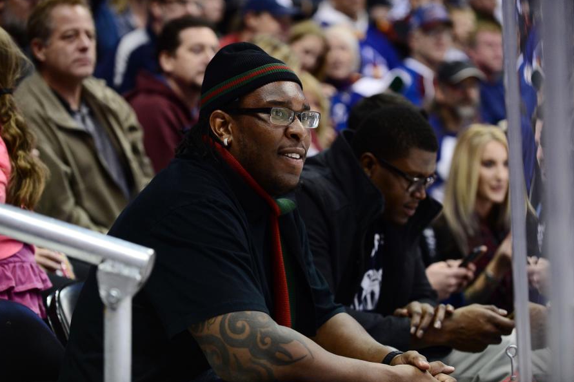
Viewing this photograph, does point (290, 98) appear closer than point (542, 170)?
No

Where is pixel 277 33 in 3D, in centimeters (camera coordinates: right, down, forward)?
(-8, -129, 1408)

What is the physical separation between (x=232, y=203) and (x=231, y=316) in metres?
0.62

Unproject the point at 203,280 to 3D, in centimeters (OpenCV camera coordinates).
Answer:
(-23, 25, 472)

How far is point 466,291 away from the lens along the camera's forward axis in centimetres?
938

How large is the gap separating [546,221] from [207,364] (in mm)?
1543

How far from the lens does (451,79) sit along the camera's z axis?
14.0 meters

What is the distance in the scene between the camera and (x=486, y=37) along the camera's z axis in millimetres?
18048

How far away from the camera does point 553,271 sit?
3.75m

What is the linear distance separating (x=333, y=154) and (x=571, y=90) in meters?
3.70

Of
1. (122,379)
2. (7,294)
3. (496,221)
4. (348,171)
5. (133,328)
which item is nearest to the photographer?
(122,379)

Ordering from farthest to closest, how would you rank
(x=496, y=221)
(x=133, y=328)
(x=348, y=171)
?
(x=496, y=221)
(x=348, y=171)
(x=133, y=328)

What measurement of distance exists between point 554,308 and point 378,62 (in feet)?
44.8

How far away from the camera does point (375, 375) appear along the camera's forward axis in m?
5.03

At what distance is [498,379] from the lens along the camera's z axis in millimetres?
7444

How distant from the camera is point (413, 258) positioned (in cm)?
802

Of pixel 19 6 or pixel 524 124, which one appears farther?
pixel 19 6

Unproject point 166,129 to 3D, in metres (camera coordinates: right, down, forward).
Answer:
(-0.75, -0.38, 10.66)

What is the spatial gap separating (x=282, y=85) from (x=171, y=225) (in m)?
0.84

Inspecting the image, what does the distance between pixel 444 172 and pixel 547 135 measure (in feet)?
29.8

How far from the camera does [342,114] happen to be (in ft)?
45.8

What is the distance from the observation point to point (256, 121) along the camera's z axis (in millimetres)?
5468
